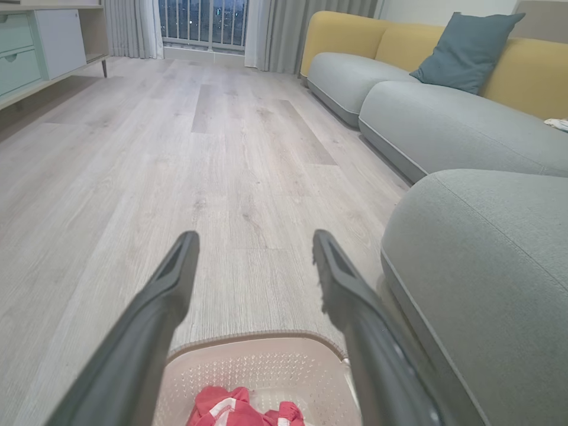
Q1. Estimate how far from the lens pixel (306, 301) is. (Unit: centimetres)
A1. 72.4 cm.

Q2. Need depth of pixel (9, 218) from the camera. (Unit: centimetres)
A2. 77.2 cm.

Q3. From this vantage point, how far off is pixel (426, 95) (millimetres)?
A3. 1358 mm.

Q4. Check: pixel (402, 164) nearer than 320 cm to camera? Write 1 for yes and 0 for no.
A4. 1

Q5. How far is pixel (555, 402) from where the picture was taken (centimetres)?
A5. 35.2 cm.

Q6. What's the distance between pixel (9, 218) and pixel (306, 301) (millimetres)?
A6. 876 mm.

